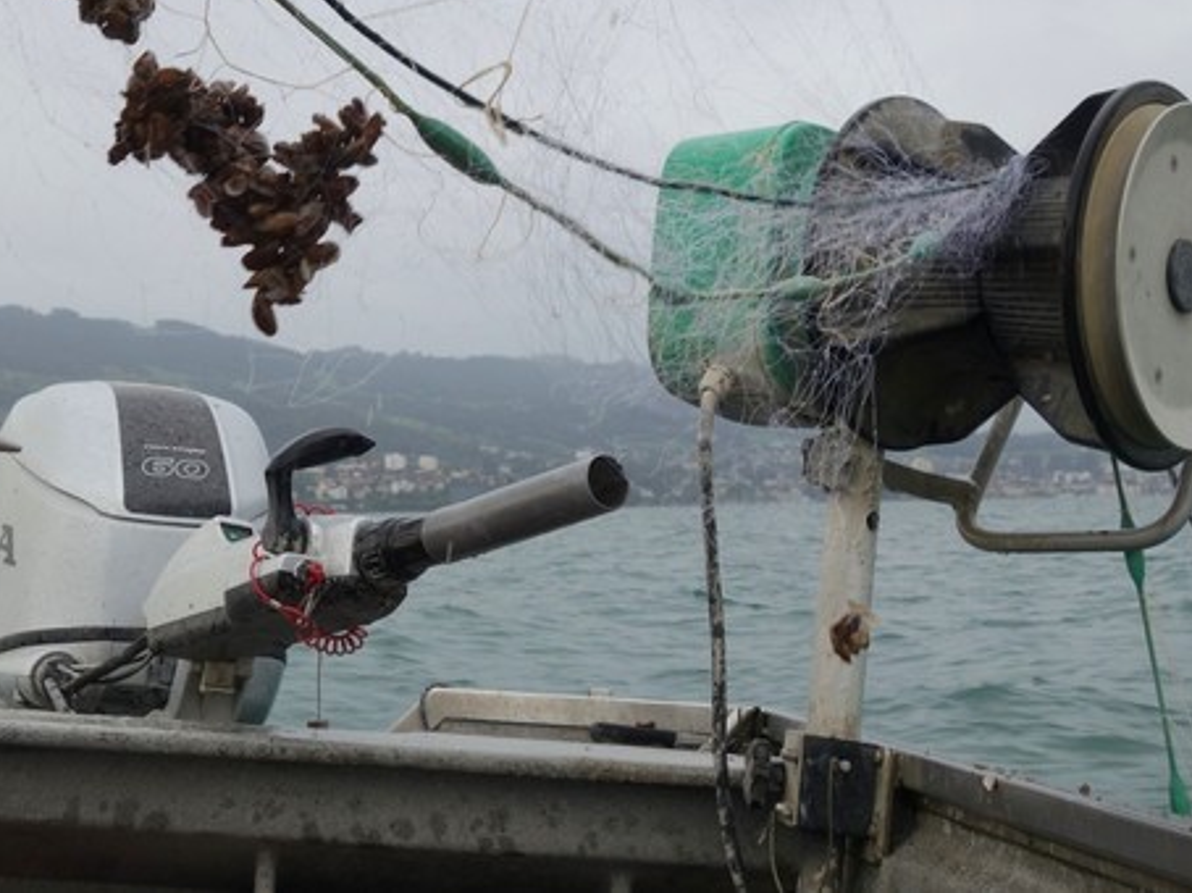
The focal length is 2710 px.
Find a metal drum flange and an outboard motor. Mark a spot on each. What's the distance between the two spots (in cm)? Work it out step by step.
Metal drum flange: pixel (1169, 282), depth ≈ 213.5 cm
Outboard motor: pixel (90, 537), depth ≈ 280.5 cm
Difference in the image plane ≈ 93.0 cm
Depth difference = 280.5 − 213.5 = 67.0 cm
Straight-line distance = √(difference in the image plane² + depth difference²) = √(93.0² + 67.0²) = 114.6 cm
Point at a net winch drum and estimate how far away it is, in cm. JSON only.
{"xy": [970, 277], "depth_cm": 218.8}
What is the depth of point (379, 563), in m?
2.33
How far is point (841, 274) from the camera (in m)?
2.22
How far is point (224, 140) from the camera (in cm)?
170.7
